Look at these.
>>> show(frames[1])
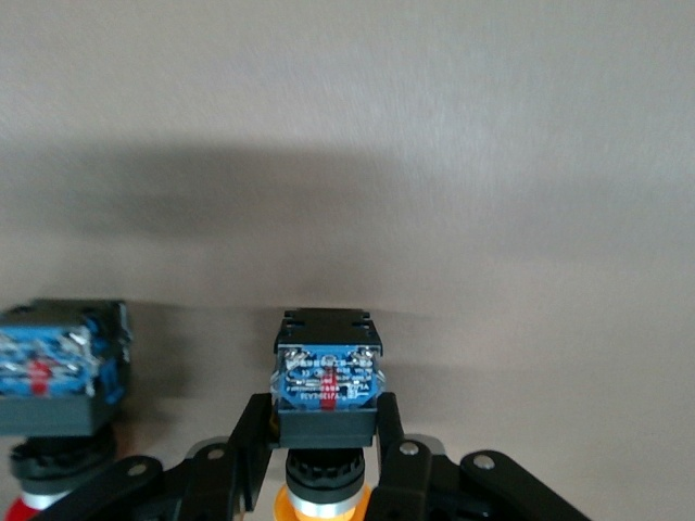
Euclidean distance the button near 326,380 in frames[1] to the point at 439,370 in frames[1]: 60 millimetres
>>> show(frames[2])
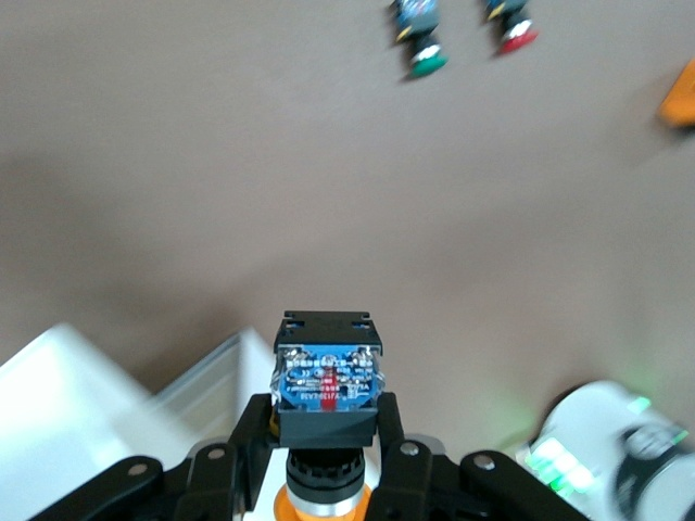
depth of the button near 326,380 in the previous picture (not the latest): 141 millimetres
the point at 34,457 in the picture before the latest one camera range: 145 millimetres
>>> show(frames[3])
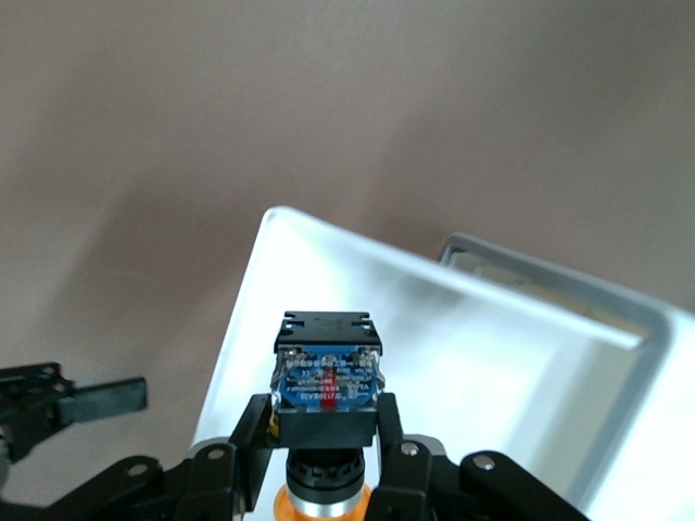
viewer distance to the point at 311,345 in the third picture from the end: 139 millimetres
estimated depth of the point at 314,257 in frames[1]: 164 millimetres
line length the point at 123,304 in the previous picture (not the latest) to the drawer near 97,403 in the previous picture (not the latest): 225 millimetres
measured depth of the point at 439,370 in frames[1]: 179 millimetres
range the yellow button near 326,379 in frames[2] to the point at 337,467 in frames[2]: 33 millimetres
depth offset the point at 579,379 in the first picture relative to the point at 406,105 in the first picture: 33 millimetres
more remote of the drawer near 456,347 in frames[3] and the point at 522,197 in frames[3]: the point at 522,197 in frames[3]
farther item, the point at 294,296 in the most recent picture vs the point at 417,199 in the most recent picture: the point at 417,199 in the most recent picture
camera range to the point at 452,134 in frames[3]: 429 millimetres
